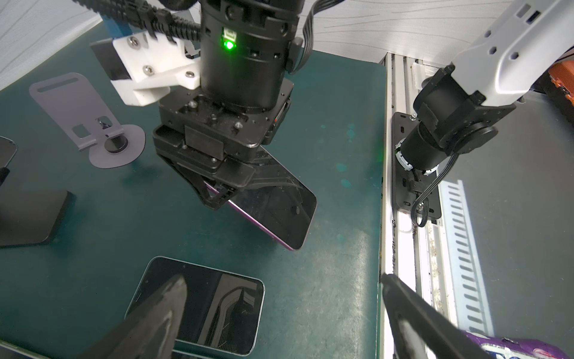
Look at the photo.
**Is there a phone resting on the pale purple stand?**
No, it's empty.

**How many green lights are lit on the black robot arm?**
One.

**Can you tell how far the empty purple phone stand seen at 90,124 is from the camera? Measure in inches.**
10.8 inches

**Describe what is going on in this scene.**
A black robot arm with a gripper is holding a phone at a tilt over a dark green work surface. Another phone lies flat nearby, and a pale purple stand and other dark items sit to the left. Part of a second, white and black robot arm is visible at the upper right, next to a metal rail.

**Estimate the distance between the camera and the purple-edged phone seen at 273,211. Measure in inches.**
8.2 inches

